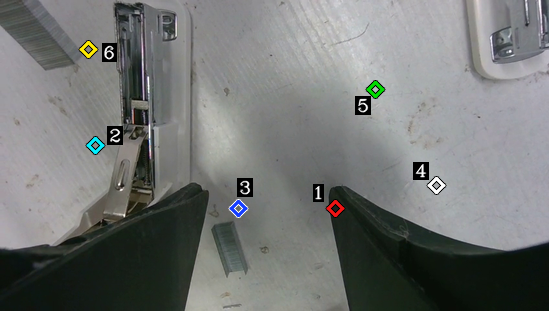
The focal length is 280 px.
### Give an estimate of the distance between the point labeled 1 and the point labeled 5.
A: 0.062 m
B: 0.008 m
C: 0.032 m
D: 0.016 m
A

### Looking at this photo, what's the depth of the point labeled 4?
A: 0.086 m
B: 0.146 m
B

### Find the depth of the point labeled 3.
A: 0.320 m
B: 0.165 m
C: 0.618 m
B

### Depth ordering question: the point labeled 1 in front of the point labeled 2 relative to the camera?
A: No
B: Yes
B

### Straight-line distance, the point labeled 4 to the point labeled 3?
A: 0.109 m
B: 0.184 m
A

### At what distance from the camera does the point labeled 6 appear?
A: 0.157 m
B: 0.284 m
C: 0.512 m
A

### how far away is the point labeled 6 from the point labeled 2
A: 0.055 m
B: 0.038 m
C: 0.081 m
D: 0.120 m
A

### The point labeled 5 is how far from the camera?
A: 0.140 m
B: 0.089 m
A

